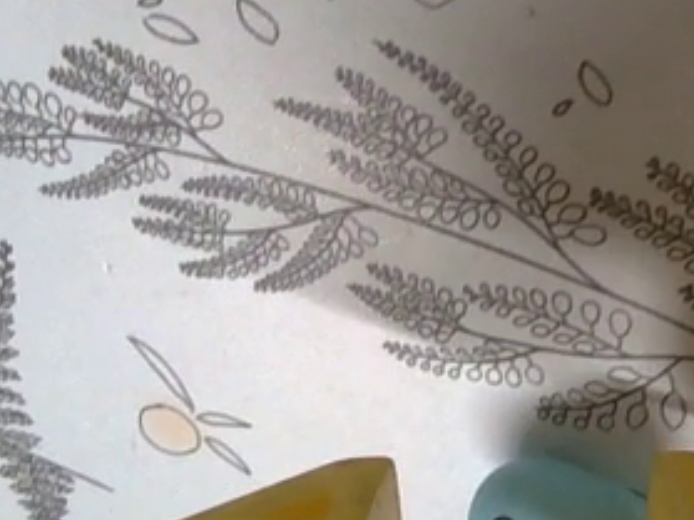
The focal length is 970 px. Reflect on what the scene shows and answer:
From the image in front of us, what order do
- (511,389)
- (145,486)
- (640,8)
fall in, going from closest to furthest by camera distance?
(640,8), (511,389), (145,486)

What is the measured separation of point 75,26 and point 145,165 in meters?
0.017

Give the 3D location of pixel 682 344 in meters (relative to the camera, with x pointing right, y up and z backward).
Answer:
(0.034, -0.009, -0.098)

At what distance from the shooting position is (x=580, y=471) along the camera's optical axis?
0.108 m

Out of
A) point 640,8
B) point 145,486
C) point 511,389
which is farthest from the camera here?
point 145,486

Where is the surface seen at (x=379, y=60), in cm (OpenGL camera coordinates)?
(0.3, 2.0, -9.5)

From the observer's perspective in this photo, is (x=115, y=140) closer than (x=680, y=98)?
No

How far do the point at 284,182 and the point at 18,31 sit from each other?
3.4 cm

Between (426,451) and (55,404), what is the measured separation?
5.1cm

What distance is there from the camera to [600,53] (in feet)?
0.282

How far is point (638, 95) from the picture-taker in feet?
0.284

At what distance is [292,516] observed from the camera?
3.28 inches

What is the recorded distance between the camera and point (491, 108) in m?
0.093

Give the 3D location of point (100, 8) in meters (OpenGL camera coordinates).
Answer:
(-0.026, 0.027, -0.105)

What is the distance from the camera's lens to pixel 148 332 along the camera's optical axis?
0.412 ft

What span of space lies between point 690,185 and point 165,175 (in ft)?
0.189

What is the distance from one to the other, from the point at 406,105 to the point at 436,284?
0.021m

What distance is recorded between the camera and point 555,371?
10.5cm

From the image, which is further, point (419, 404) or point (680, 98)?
point (419, 404)

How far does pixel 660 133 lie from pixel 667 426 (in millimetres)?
34

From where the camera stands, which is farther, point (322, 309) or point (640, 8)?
point (322, 309)

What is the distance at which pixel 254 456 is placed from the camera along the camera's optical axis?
129 mm

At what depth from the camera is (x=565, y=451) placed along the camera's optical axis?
0.110 m
